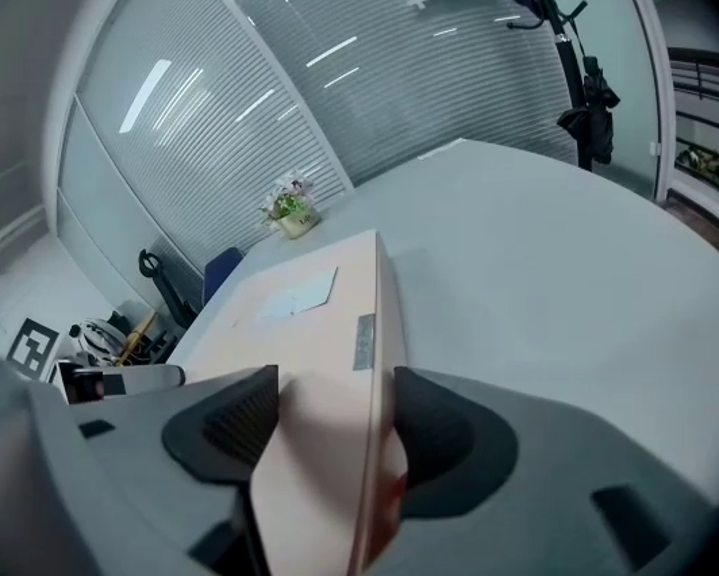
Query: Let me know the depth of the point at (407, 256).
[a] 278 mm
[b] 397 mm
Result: [a] 278 mm
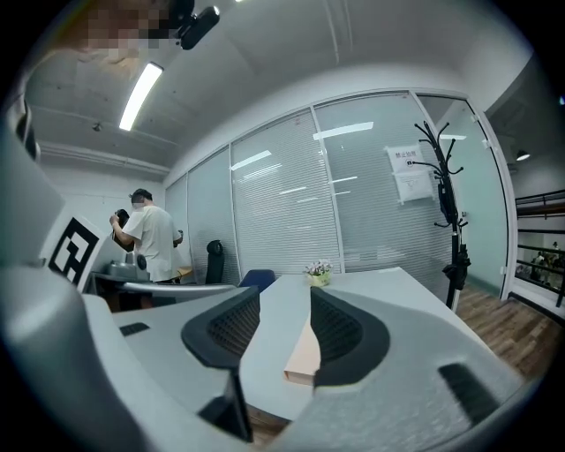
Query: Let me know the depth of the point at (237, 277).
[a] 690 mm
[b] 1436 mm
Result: [b] 1436 mm
